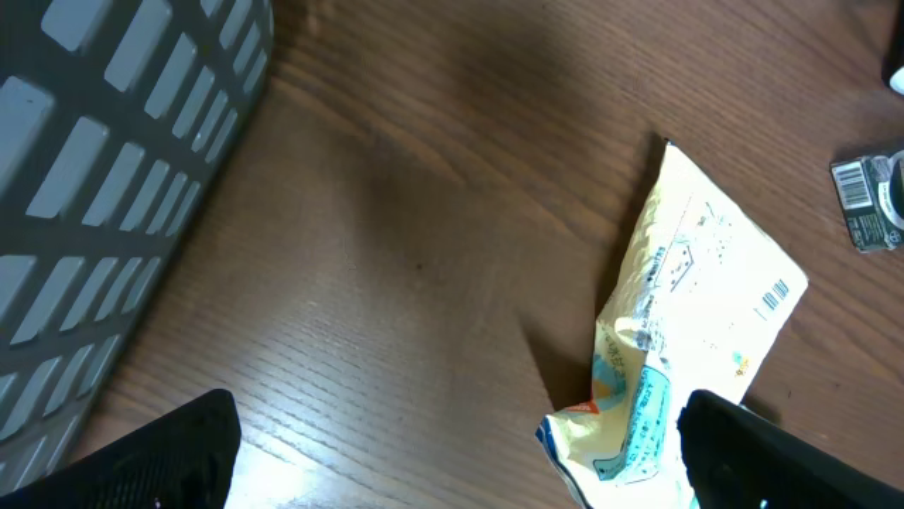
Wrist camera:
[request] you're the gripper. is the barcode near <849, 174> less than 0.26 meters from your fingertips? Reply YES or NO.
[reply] NO.
